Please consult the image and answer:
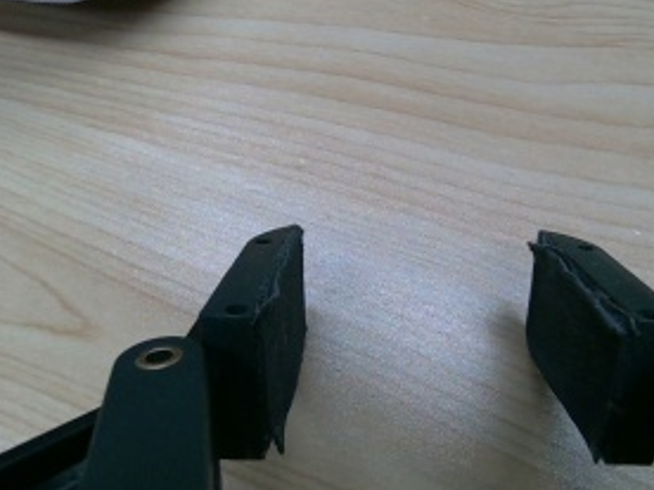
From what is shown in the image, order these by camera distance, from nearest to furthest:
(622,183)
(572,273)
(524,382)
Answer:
1. (572,273)
2. (524,382)
3. (622,183)

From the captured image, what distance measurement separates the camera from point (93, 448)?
0.178ft

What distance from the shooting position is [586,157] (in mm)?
129

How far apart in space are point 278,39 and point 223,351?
11.6 centimetres

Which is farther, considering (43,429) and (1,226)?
(1,226)

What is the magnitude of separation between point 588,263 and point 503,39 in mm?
100

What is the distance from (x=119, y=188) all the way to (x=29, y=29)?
0.072 meters

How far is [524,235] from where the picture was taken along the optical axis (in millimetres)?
118

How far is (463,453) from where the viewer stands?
95 mm

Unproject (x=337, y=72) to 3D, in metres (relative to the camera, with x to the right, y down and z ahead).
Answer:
(0.003, -0.050, 0.149)

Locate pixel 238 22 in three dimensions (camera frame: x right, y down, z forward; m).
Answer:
(-0.027, -0.069, 0.163)

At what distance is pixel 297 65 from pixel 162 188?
0.054 meters

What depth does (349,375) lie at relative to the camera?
105mm

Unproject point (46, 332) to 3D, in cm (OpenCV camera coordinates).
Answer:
(-5.9, 1.9, 11.4)

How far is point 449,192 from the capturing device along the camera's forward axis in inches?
4.95

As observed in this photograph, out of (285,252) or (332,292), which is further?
(332,292)

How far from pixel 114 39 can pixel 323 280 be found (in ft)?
0.342

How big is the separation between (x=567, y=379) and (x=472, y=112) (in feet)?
0.273

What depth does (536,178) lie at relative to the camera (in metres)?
0.126

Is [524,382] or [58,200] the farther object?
[58,200]

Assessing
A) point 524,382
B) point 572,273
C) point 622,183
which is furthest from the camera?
point 622,183

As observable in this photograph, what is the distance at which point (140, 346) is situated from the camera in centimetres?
7.0

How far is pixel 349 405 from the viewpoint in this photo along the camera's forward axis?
0.333 feet
